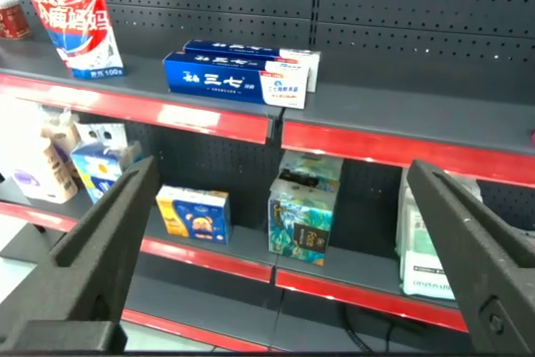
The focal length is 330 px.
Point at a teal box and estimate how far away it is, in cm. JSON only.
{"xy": [299, 203], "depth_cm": 64.9}
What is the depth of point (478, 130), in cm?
46.6
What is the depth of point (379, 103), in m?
0.52
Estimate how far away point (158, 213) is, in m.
0.87
